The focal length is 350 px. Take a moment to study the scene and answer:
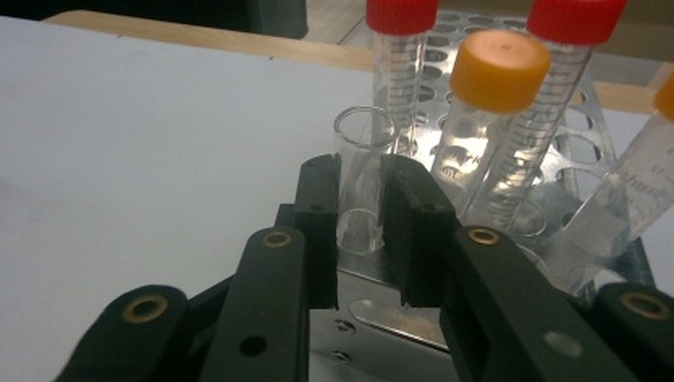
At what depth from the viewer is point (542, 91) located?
10.3cm

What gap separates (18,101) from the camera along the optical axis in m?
0.31

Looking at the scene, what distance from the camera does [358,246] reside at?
0.10 metres

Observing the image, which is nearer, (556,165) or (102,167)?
(556,165)

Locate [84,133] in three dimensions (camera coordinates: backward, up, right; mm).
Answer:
(-274, 45, -199)

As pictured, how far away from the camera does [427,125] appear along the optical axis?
15.4 cm

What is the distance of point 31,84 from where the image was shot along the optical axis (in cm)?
32.8

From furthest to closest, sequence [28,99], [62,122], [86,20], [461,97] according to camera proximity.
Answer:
[86,20], [28,99], [62,122], [461,97]

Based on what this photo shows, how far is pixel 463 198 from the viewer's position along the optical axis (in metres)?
0.10

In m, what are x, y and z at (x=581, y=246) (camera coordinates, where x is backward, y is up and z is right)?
(-0.094, -0.015, 0.065)

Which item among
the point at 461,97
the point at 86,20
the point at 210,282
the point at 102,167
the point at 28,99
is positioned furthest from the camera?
the point at 86,20

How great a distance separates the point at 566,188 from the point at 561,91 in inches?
1.39

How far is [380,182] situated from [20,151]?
29.9 cm

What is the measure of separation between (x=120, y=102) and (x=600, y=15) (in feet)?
1.11

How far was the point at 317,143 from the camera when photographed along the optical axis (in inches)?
10.50

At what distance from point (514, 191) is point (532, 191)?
1.8cm

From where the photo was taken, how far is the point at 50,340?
15.9 cm

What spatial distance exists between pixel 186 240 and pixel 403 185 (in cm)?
15.5

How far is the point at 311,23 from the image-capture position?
231.8 cm

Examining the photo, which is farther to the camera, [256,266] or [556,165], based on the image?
[556,165]

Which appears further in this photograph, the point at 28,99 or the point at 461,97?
the point at 28,99

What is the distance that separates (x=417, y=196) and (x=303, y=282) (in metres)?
0.04

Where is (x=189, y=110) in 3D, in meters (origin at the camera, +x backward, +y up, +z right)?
(-0.297, 0.068, -0.125)
